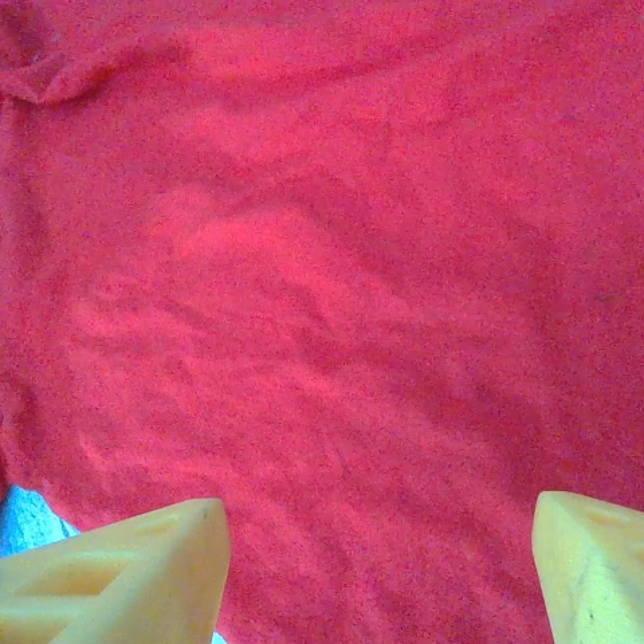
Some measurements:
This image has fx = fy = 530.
Prompt: In the wrist camera image, what side-to-side and up-down translation aligns the tool tip with the red cloth @ <370, 274> in cm? Just the number. Count right and up as positive.
Response: (-0.2, +0.5)

Prompt: Advance the TCP 6 cm along its approach direction: would it remain short of the red cloth @ <370, 274>?
Response: yes

